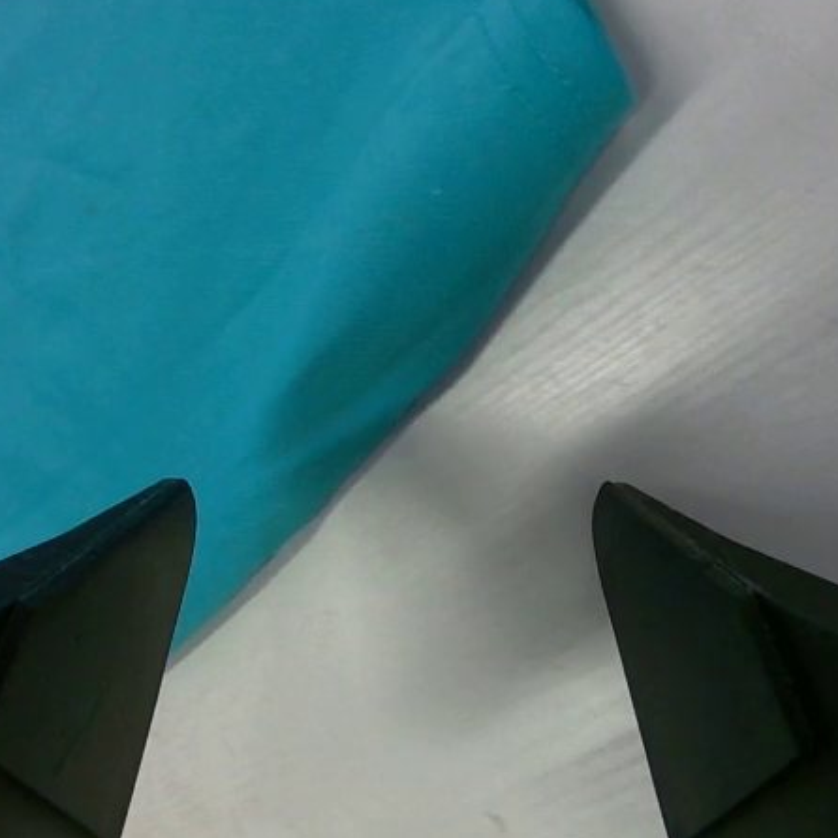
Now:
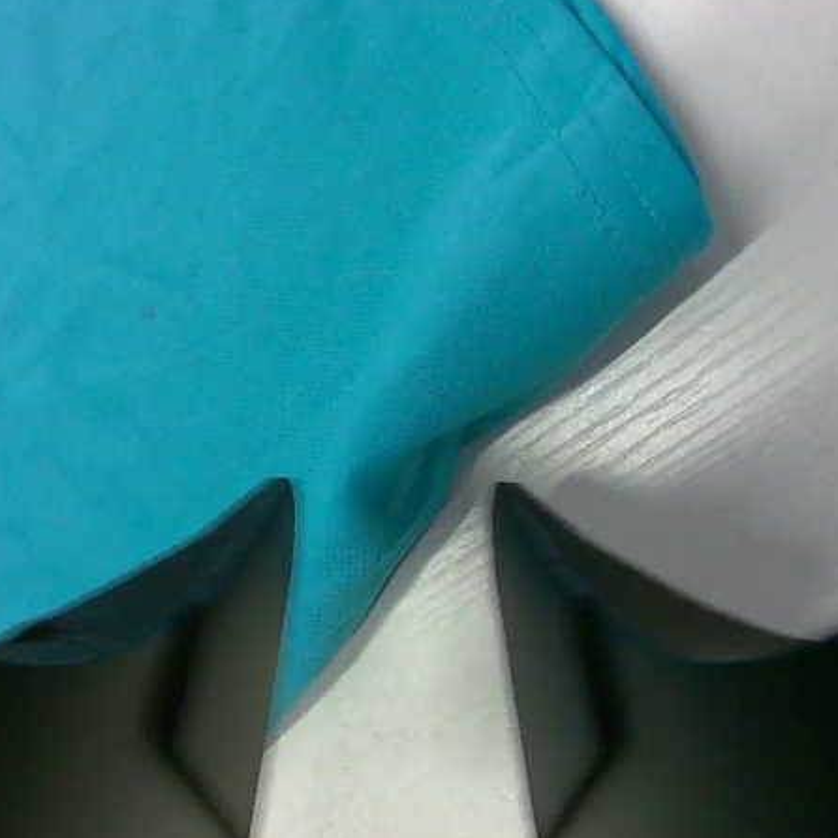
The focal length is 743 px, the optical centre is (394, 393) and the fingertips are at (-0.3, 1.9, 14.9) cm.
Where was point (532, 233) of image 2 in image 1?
[450, 109]
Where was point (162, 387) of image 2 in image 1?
[103, 283]
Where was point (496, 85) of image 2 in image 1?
out of view
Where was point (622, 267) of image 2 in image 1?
[542, 141]
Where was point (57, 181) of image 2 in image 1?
[0, 75]
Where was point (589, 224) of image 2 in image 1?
[498, 96]
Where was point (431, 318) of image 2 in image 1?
[356, 203]
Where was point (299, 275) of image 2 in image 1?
[230, 163]
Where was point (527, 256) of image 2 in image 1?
[446, 134]
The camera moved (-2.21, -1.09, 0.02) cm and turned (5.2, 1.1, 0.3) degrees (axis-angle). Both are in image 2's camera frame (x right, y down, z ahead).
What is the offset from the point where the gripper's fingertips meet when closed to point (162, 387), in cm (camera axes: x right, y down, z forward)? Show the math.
In image 1: (103, 283)
Lens distortion: small
Corrected for the turn = (103, 283) rotated by (-5.2, -1.1, -0.3) degrees = (89, 352)
Shift in x = 89 - 162 = -73 px
Pixels from centre = 89 - 394 = -305 px
Depth = (focal length * move right - pixels from centre * move ahead) / shift = (743 * (-2.21) - (-305) * 0.02) / (-73) = (-1642.03 - (-6.1)) / (-73) = -1635.93 / (-73) = 22.4 cm
Right of the camera = (x - centre x) * depth / focal length = (162 - 394) * 22.4 / 743 = -7.0 cm
Down from the camera = (y - centre y) * depth / focal length = (387 - 393) * 22.4 / 743 = -0.2 cm
Offset = (right, down, depth) - fingertips = (-7.0, -0.2, 22.4) - (-0.3, 1.9, 14.9) = (-6.7, -2.1, 7.5) cm
Between the fingers? no
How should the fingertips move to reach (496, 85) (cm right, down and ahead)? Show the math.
In image 1: out of view, so can't triangulate
Depth by eye ~ 16.9 cm
Right of the camera = (x - centre x) * depth / focal length = (496 - 394) * 16.9 / 743 = 2.3 cm
Down from the camera = (y - centre y) * depth / focal length = (85 - 393) * 16.9 / 743 = -7.0 cm
Offset = (right, down, depth) - fingertips = (2.3, -7.0, 16.9) - (-0.3, 1.9, 14.9) = (2.6, -8.9, 2.0) cm
Between the fingers? no
